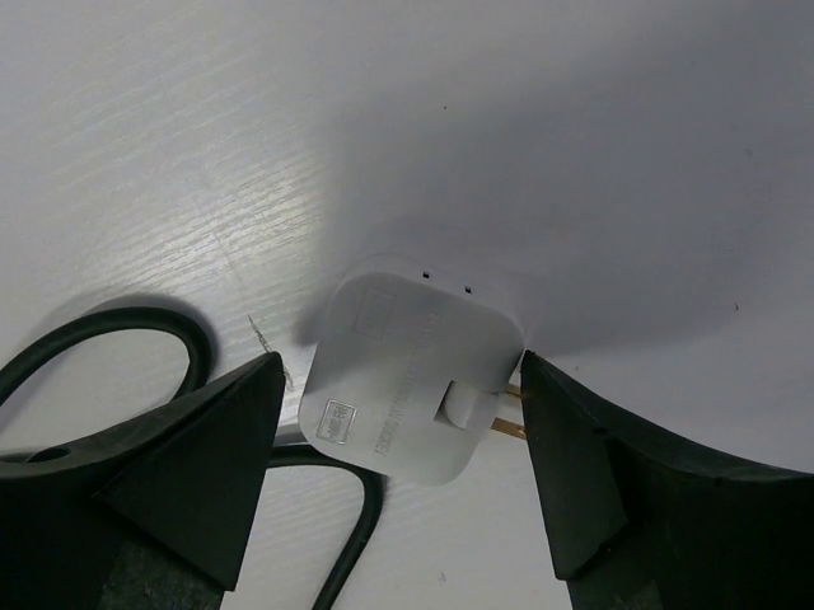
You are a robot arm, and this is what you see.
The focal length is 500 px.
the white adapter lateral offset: 6 millimeters right.
